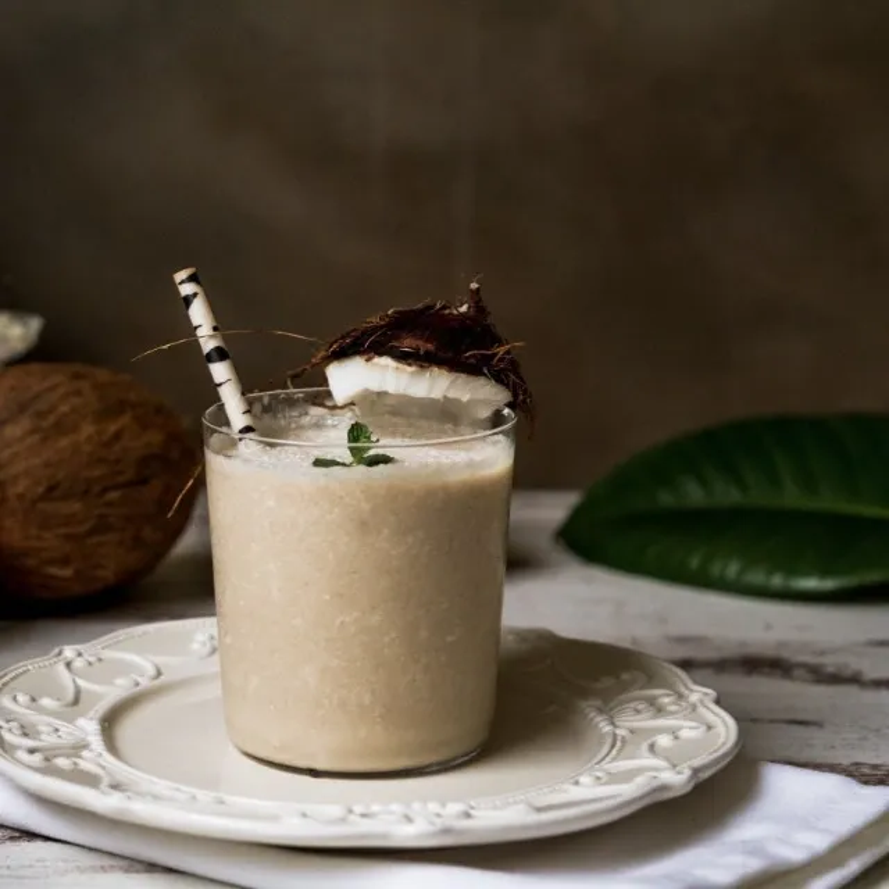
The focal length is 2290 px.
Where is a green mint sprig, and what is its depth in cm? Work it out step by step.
Pixel: (357, 450)
Opposite edges: (311, 463), (378, 441)
Size in the image = sqrt((378 - 311)^2 + (463 - 441)^2) = 71 px
True size ≈ 1.9 cm
Distance from the camera = focal length * true size / size in the image = 2290 * 1.9 / 71 = 61.3 cm
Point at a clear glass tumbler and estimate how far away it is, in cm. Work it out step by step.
Pixel: (357, 584)
Opposite edges: (352, 409), (366, 773)
Size in the image = sqrt((366 - 352)^2 + (773 - 409)^2) = 364 px
True size ≈ 9.8 cm
Distance from the camera = focal length * true size / size in the image = 2290 * 9.8 / 364 = 61.7 cm
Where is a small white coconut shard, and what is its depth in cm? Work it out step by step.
Pixel: (410, 382)
Opposite edges: (325, 371), (509, 392)
Size in the image = sqrt((509 - 325)^2 + (392 - 371)^2) = 185 px
True size ≈ 5.0 cm
Distance from the camera = focal length * true size / size in the image = 2290 * 5.0 / 185 = 61.9 cm
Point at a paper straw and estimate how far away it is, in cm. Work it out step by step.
Pixel: (214, 352)
Opposite edges: (184, 268), (247, 434)
Size in the image = sqrt((247 - 184)^2 + (434 - 268)^2) = 178 px
True size ≈ 5.0 cm
Distance from the camera = focal length * true size / size in the image = 2290 * 5.0 / 178 = 64.3 cm
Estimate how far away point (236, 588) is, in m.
0.631
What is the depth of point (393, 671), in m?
0.618
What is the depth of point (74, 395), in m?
0.803
